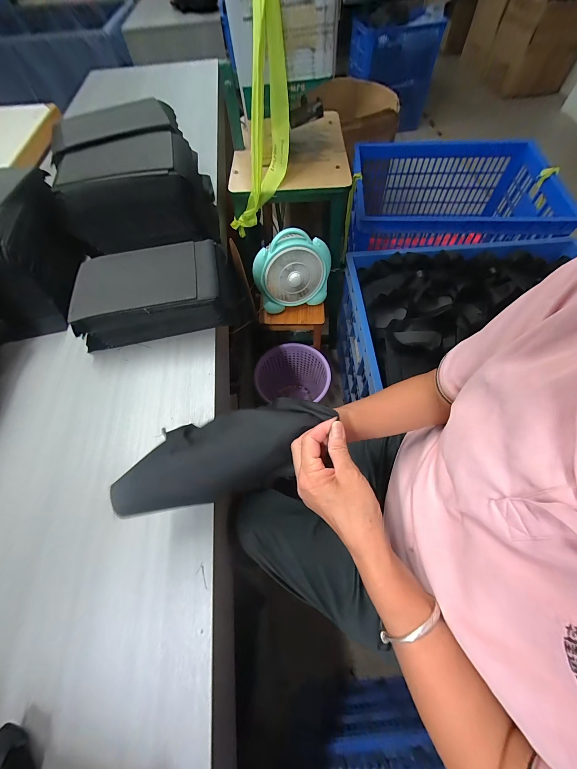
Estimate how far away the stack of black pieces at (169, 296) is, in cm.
54.4
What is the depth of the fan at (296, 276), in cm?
86.8
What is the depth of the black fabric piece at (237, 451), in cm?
33.8
